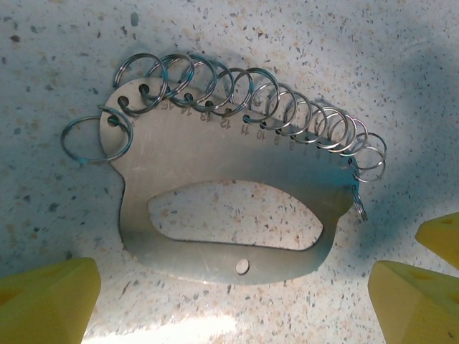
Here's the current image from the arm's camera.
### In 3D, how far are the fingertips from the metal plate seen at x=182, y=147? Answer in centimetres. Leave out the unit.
5.6

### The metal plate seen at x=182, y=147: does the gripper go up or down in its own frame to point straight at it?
up

